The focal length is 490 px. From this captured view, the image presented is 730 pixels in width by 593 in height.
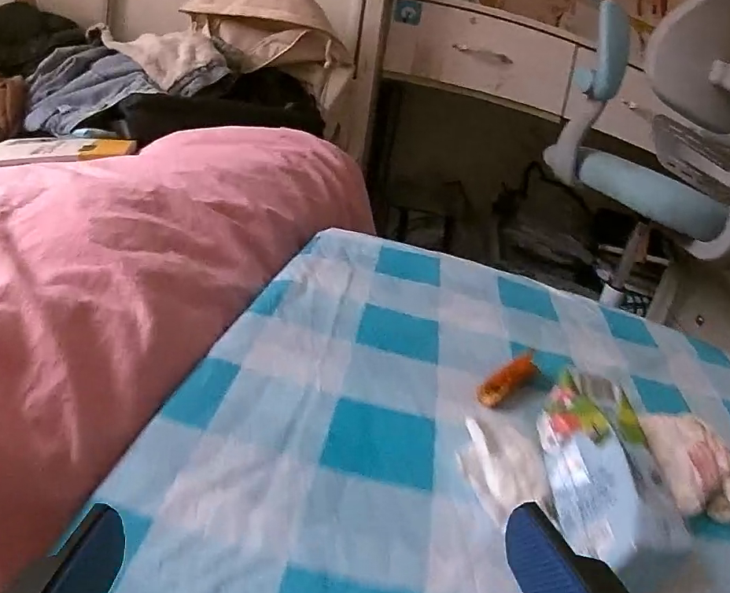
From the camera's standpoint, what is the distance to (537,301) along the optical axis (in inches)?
16.74

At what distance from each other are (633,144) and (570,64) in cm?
22.3

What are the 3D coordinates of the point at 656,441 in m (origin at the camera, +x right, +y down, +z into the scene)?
(0.177, 0.078, 0.243)

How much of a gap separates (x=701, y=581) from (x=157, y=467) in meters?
0.283

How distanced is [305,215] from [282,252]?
81 mm

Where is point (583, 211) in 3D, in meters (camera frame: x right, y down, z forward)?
(0.714, -0.295, 1.464)

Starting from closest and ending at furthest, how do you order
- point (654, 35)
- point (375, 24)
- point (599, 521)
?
1. point (599, 521)
2. point (654, 35)
3. point (375, 24)

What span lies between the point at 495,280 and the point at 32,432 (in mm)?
388

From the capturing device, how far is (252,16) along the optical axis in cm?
78.3

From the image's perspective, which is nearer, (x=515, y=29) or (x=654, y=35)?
(x=654, y=35)

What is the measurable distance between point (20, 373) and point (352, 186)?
0.475 metres

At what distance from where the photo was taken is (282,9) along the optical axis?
758mm

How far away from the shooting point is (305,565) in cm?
16.2

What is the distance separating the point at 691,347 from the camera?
1.362 ft

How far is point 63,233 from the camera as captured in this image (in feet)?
0.905

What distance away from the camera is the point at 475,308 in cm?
38.5

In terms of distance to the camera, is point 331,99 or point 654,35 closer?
point 654,35

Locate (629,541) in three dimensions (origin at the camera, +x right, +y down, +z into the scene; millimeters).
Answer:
(107, 89, 151)

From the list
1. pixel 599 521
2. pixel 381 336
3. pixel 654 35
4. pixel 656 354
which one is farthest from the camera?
pixel 654 35

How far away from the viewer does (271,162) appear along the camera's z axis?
0.511 m

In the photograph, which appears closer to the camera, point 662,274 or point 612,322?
point 612,322

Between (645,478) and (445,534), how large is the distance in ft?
0.320

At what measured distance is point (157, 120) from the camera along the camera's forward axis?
2.084 ft
